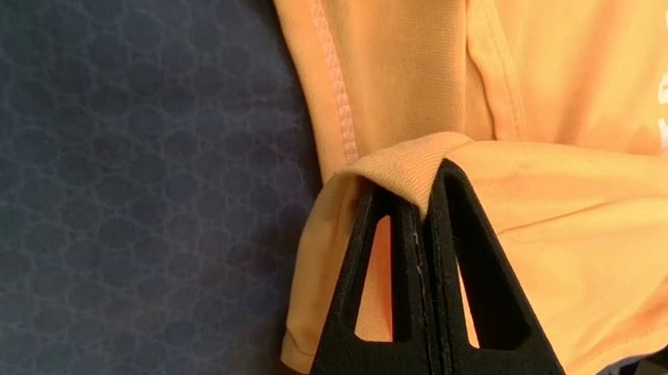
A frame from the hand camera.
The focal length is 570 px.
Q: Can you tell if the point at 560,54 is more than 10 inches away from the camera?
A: nope
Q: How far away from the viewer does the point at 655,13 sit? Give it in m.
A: roughly 0.210 meters
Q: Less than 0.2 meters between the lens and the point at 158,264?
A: yep
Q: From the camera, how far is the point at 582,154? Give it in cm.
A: roughly 17.4 centimeters
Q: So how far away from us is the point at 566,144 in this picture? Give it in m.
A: roughly 0.186 meters
